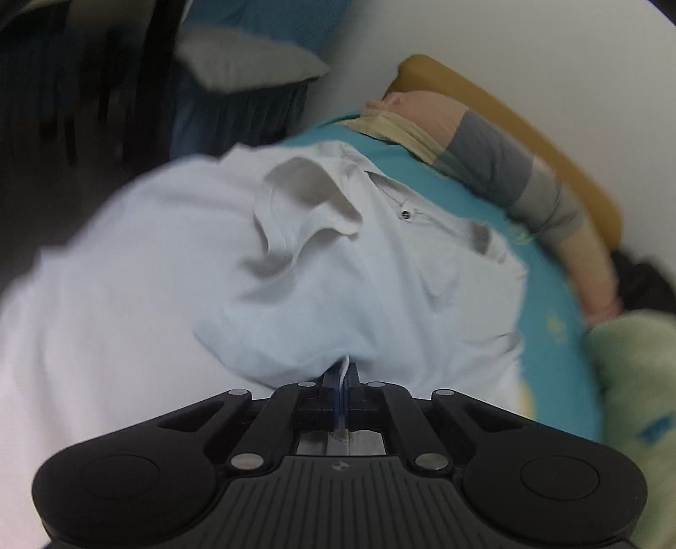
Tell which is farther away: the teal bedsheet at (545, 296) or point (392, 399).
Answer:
The teal bedsheet at (545, 296).
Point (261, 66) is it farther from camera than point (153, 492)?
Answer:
Yes.
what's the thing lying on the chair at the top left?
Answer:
a grey cushion
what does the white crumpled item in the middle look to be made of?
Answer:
fabric
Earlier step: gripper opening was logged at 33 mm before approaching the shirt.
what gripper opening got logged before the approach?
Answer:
The gripper opening was logged at 33 mm.
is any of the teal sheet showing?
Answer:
yes, it is
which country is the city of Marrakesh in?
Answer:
Marrakesh is in Morocco.
